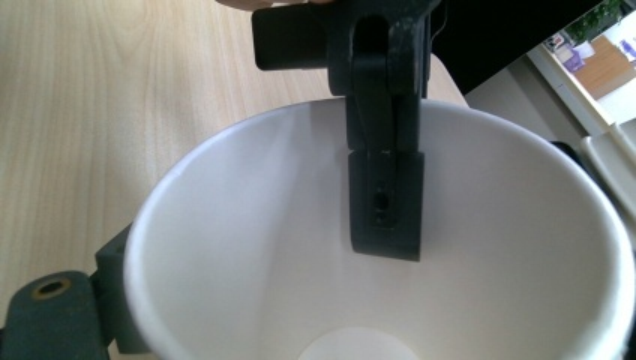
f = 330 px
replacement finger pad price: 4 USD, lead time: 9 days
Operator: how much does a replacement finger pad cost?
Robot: A replacement finger pad costs 4 USD.
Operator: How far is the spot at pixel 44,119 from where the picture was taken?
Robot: 15.1 centimetres
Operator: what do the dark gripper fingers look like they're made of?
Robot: They look like black plastic, possibly with some metal hardware.
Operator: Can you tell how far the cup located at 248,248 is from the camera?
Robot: 8.9 centimetres
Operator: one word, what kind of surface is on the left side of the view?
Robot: Table
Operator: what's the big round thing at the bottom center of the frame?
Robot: It's a white cup, seen from above with its open rim facing the camera.
